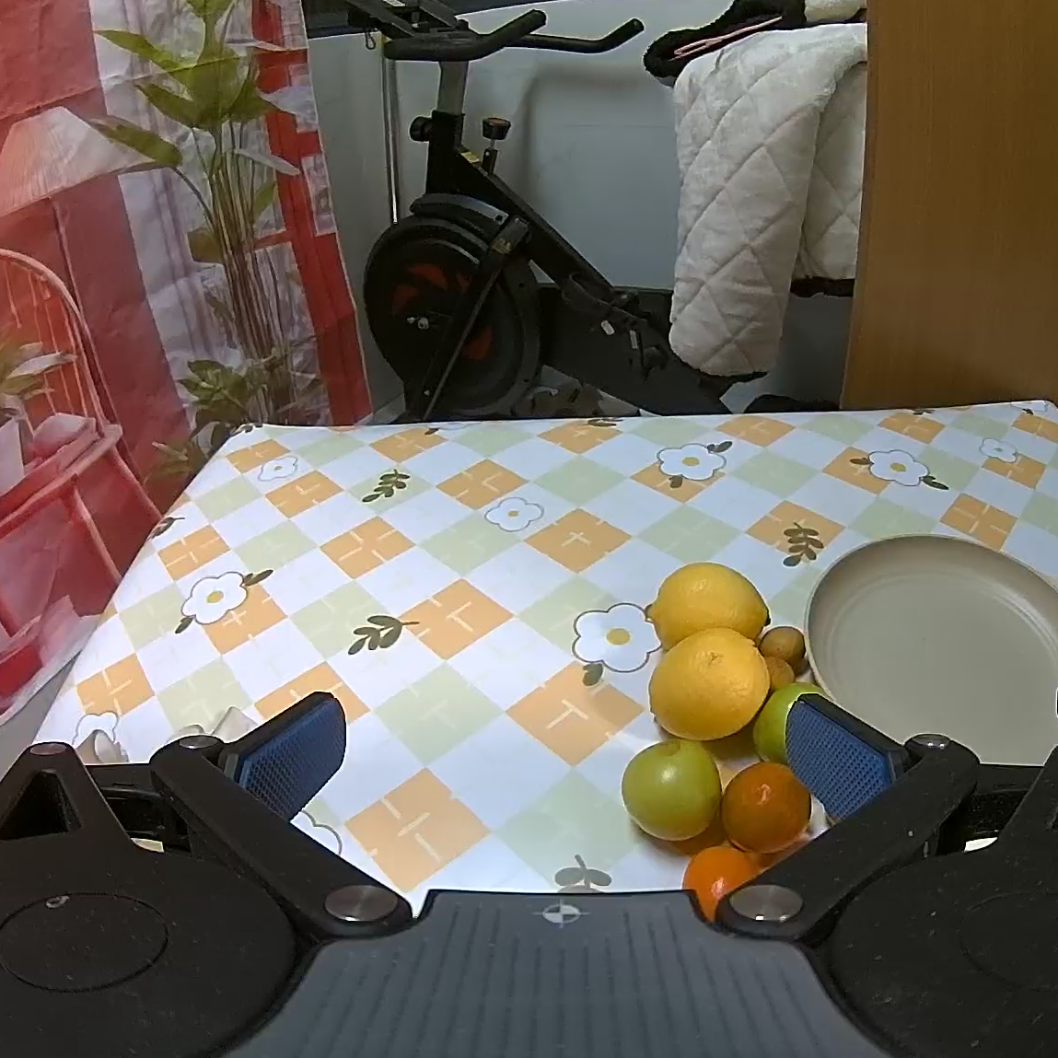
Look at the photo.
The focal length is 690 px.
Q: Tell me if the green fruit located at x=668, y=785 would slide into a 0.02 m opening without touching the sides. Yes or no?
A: No
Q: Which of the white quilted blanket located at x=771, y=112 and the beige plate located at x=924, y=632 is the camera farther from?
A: white quilted blanket
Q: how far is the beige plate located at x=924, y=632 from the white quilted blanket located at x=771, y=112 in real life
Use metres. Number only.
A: 0.68
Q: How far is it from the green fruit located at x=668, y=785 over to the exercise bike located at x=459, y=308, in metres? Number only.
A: 1.22
